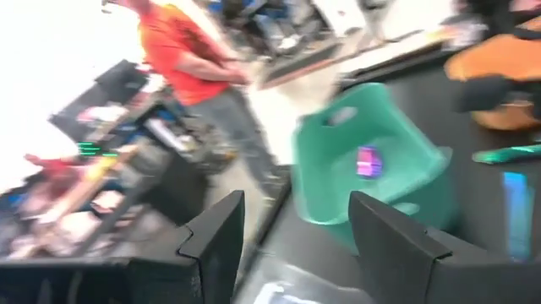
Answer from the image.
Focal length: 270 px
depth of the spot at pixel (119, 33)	3.2 metres.
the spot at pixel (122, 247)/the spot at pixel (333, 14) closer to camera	The spot at pixel (122, 247).
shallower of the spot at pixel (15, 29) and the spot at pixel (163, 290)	The spot at pixel (163, 290).
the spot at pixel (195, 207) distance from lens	2.5 metres.
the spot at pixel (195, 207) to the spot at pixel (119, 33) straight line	2.3 metres.
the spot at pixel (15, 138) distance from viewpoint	2.7 metres.
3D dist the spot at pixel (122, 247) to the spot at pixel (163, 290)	3.3 metres.
